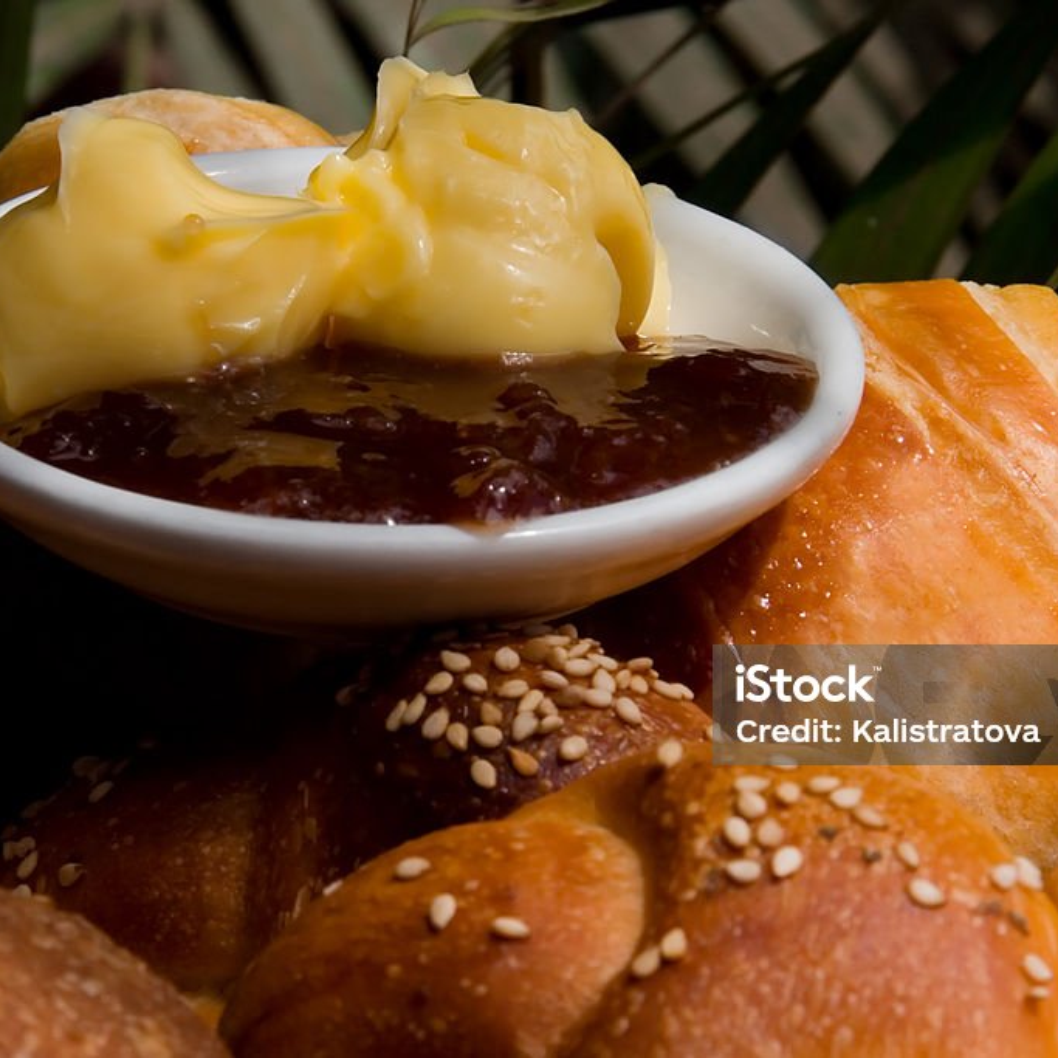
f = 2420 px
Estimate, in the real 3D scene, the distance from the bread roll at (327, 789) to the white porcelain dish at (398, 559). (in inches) Around 1.1 in.
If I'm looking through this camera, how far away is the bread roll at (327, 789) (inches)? 9.8 in.
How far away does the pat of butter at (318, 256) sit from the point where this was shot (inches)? 10.3 in from the camera.
